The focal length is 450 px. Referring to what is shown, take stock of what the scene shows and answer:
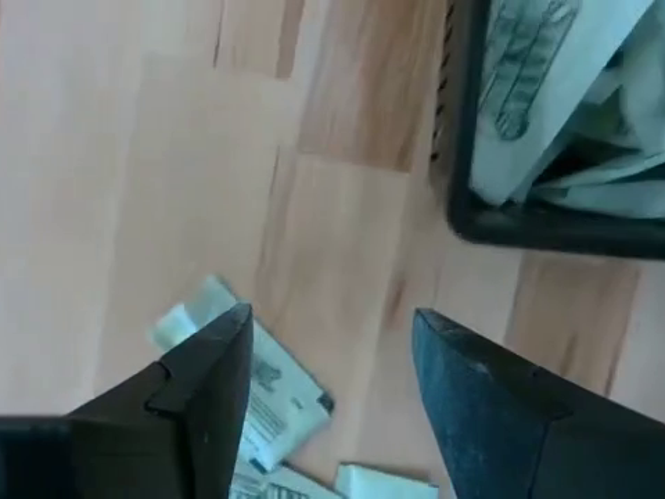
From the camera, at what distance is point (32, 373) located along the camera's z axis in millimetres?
135

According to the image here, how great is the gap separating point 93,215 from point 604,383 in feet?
0.59

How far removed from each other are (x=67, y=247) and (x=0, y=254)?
0.02 m

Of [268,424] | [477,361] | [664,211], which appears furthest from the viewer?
[268,424]

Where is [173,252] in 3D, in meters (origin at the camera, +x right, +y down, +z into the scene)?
(-0.050, 0.001, 0.138)

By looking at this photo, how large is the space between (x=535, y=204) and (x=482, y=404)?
65 mm

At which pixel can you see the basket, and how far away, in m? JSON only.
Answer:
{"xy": [572, 232], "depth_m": 0.101}

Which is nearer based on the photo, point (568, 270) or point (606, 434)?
point (606, 434)

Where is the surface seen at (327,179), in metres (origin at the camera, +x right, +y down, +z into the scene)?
(-0.002, -0.022, 0.144)

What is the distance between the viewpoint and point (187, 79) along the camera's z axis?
135 millimetres

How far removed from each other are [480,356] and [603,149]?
73 mm

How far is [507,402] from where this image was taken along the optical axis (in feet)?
0.25

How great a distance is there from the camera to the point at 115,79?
13.2cm

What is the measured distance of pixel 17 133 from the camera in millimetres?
129

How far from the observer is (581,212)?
0.407 feet

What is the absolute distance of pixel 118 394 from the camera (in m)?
0.06

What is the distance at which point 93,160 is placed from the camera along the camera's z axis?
133mm

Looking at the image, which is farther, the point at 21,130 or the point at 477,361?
the point at 21,130
